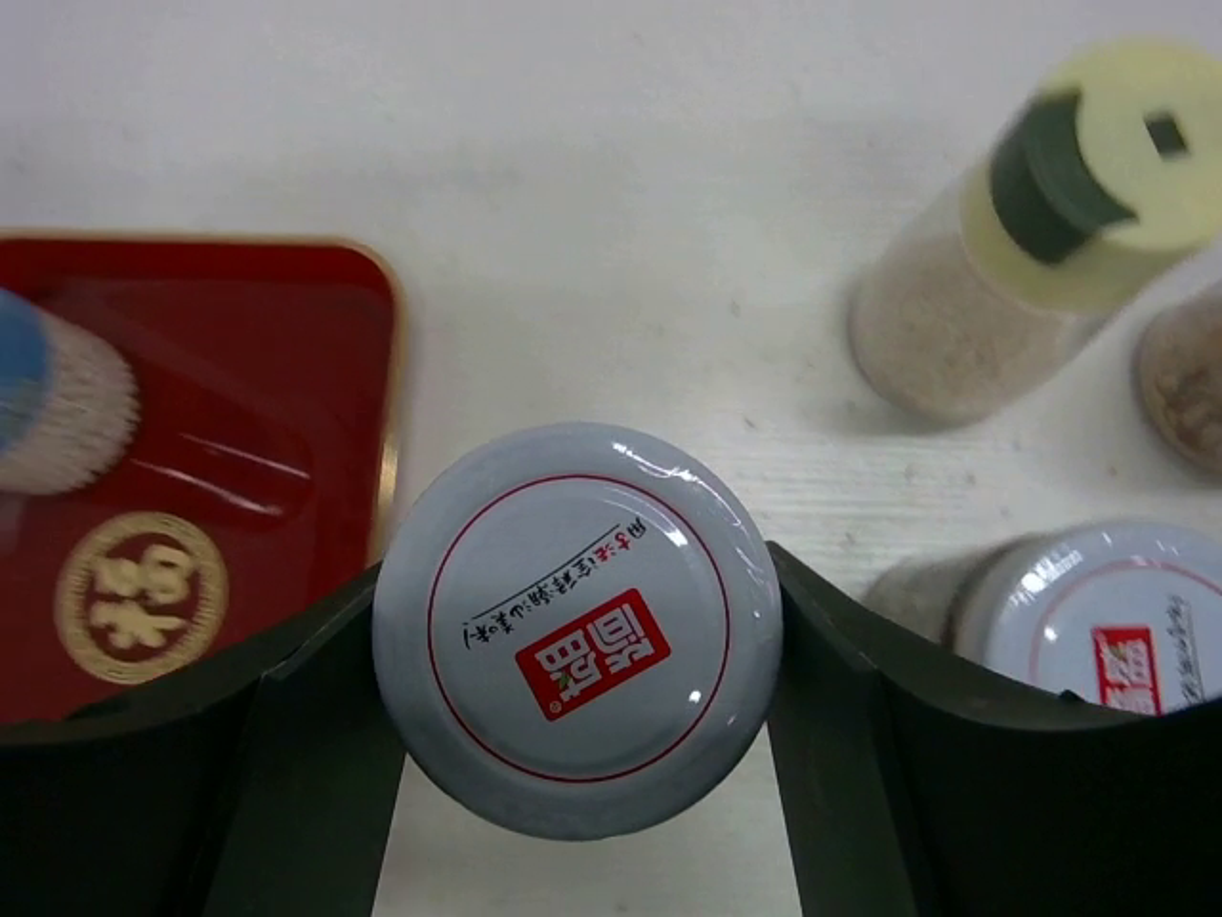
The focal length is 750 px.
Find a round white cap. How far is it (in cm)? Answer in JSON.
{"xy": [577, 627], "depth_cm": 10.6}
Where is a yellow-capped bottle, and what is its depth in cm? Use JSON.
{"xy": [1070, 211], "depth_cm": 14.5}
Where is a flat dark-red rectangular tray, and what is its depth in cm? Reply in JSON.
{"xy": [230, 383], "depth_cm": 25.8}
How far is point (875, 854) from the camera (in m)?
0.076
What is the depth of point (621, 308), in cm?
25.8
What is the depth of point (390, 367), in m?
0.238
